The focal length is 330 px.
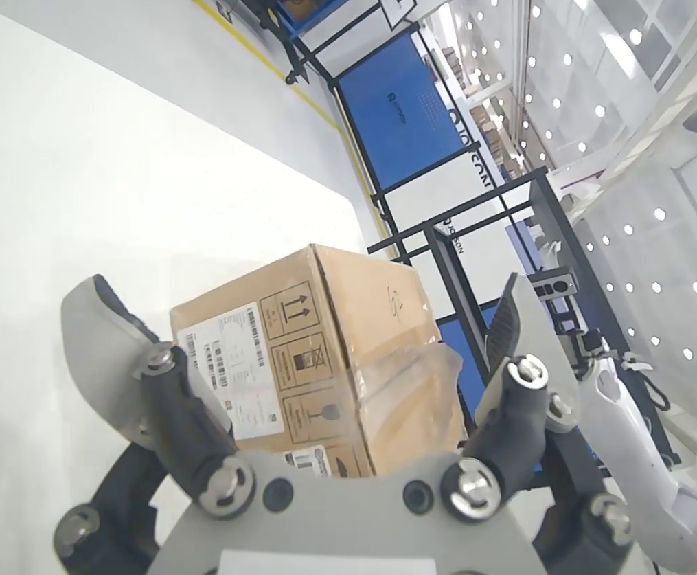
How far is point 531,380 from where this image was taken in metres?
0.081

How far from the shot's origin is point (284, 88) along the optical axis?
95.74 inches

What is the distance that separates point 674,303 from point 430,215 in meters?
4.601

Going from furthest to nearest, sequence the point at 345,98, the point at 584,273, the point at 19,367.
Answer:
the point at 345,98, the point at 584,273, the point at 19,367

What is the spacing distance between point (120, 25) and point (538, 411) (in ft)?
5.986

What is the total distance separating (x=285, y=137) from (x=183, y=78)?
821 mm

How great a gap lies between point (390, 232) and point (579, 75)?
377.5 centimetres

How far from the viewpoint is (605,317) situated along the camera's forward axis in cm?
86.3

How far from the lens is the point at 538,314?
0.107 metres

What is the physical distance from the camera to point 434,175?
3.135 m

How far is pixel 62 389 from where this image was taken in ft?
0.710

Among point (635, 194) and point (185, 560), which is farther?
point (635, 194)

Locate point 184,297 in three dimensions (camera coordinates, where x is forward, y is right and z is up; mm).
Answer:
(326, -163, -10)

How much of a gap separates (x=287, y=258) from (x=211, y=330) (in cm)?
9.6

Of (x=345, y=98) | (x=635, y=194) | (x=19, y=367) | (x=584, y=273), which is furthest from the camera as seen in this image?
(x=635, y=194)

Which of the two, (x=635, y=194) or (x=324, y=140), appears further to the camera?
(x=635, y=194)

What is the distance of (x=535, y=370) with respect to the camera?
0.084m

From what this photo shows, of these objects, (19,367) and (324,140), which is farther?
(324,140)

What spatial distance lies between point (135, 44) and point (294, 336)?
1.641 meters

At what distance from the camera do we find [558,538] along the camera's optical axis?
68 millimetres

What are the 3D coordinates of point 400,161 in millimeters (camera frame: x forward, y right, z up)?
(3271, 526, 1281)

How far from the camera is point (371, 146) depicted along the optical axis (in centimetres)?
339.6

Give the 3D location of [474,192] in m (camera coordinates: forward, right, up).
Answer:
(2.983, 1.175, 0.885)
